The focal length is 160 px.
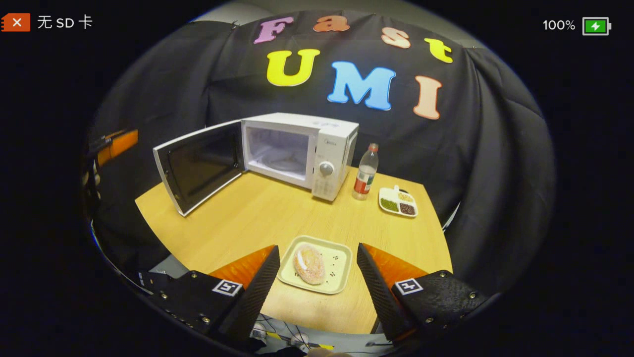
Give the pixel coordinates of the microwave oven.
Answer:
(302, 149)

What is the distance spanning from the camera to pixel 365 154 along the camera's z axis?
1.606 ft

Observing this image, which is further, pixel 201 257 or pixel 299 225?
pixel 299 225

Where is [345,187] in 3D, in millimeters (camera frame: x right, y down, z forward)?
(113, 24, 622)

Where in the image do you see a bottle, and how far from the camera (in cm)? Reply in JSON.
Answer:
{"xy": [366, 172], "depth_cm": 50.1}

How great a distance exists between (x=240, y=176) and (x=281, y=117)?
30.9 centimetres

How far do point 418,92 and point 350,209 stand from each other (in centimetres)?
78.2

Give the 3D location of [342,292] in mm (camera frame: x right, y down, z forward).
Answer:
(52, 259, 250)

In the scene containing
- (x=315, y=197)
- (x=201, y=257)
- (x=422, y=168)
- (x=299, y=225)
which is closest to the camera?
(x=201, y=257)

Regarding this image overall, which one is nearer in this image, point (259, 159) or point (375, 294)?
point (375, 294)

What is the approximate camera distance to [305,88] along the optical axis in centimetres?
73.8

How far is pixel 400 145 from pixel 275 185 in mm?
686

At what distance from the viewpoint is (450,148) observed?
25.75 inches

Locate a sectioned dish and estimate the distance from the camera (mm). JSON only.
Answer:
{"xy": [397, 202], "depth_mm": 539}

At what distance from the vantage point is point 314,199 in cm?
53.1

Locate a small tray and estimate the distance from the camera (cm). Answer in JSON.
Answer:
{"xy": [342, 268], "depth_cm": 30.6}

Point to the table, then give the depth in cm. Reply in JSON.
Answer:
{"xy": [247, 218], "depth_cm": 40.5}

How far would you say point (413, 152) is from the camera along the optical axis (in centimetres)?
75.3

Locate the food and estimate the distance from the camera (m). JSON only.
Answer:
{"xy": [308, 264], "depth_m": 0.284}

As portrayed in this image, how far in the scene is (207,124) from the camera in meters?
0.876

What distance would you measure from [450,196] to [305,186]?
95.1 centimetres

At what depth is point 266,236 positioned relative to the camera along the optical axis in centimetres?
36.2

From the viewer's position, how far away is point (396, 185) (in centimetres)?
65.4
